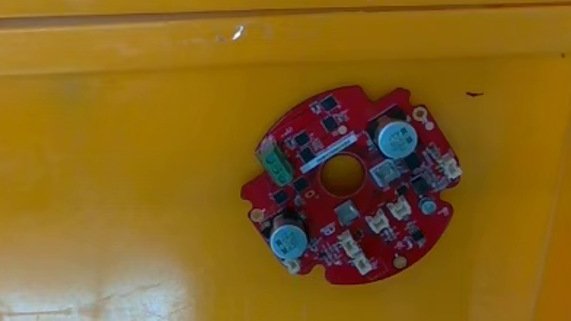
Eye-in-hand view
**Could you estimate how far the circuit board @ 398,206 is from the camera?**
25.5 cm.

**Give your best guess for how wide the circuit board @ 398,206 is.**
9.0 cm.

